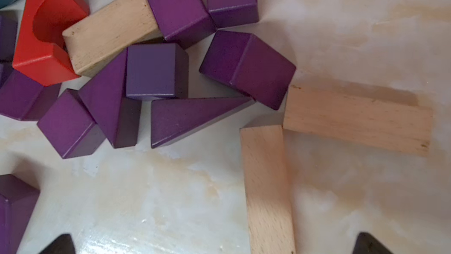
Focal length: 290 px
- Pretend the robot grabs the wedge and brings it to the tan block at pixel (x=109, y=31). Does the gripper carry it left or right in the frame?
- Right
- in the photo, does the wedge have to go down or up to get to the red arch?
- Up
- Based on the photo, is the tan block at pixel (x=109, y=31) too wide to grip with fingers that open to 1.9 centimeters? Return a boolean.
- True
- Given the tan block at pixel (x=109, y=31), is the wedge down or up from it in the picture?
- Down
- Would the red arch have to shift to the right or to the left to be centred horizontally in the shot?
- Right
